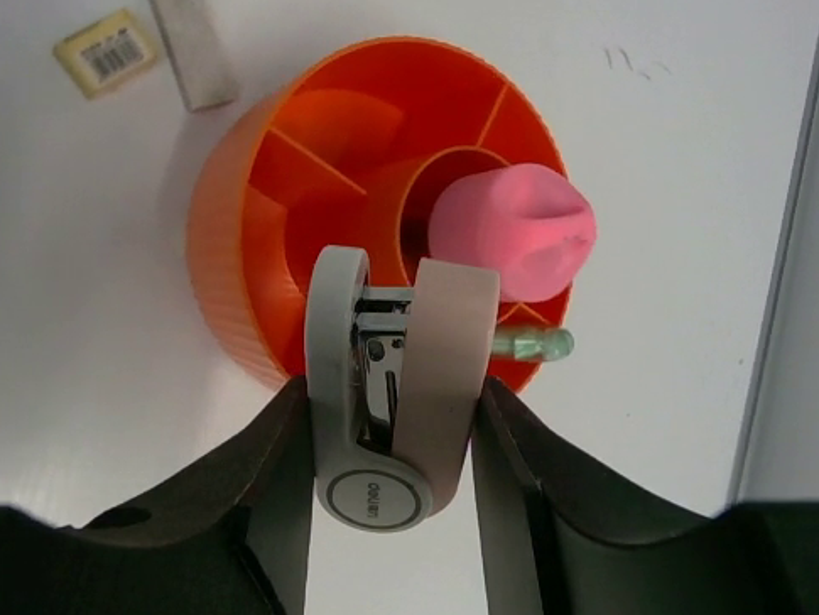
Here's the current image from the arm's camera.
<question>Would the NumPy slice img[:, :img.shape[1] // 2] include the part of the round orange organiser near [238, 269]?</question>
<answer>yes</answer>
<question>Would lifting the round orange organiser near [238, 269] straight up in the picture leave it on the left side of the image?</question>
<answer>yes</answer>
